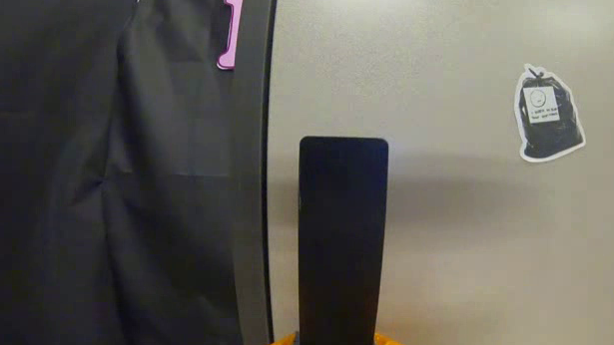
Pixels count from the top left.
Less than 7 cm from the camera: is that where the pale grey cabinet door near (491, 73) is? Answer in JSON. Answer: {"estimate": false}
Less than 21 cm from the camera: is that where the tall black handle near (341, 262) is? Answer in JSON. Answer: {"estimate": true}
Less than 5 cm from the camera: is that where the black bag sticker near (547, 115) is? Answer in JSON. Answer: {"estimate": false}
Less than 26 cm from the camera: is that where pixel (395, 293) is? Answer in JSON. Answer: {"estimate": true}
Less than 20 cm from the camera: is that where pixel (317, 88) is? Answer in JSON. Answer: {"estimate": true}
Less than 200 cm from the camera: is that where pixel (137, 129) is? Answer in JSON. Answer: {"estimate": true}
